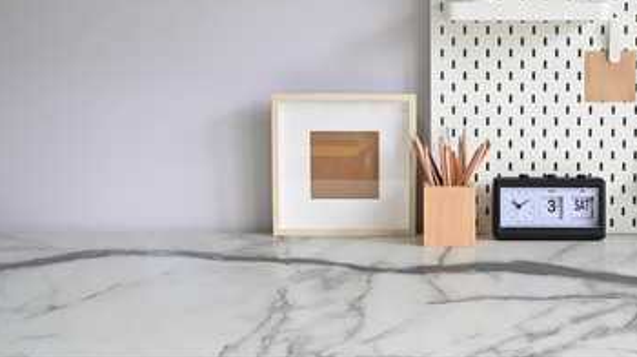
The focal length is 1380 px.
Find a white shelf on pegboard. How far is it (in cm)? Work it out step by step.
Position in the image: (528, 11)
Edges: (444, 11), (610, 10)
Apparent size = sqrt((610 - 444)^2 + (11 - 10)^2) = 166 px
Real size ≈ 27.6 cm
Distance = focal length * real size / apparent size = 1380 * 27.6 / 166 = 229.4 cm
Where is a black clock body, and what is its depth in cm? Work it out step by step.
Position in the image: (548, 208)
Edges: (492, 208), (605, 208)
Apparent size = 605 - 492 = 113 px
Real size ≈ 19.1 cm
Distance = focal length * real size / apparent size = 1380 * 19.1 / 113 = 233.3 cm
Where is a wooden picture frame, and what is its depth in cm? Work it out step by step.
Position in the image: (344, 164)
Edges: (290, 95), (397, 235)
Apparent size = sqrt((397 - 290)^2 + (235 - 95)^2) = 176 px
Real size ≈ 30.7 cm
Distance = focal length * real size / apparent size = 1380 * 30.7 / 176 = 240.7 cm
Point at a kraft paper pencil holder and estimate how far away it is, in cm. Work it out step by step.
Position in the image: (448, 215)
Edges: (448, 186), (450, 244)
Apparent size = sqrt((450 - 448)^2 + (244 - 186)^2) = 58 px
Real size ≈ 9.7 cm
Distance = focal length * real size / apparent size = 1380 * 9.7 / 58 = 230.8 cm
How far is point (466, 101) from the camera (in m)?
2.391
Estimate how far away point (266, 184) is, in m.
2.441
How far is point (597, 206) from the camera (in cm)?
233.7
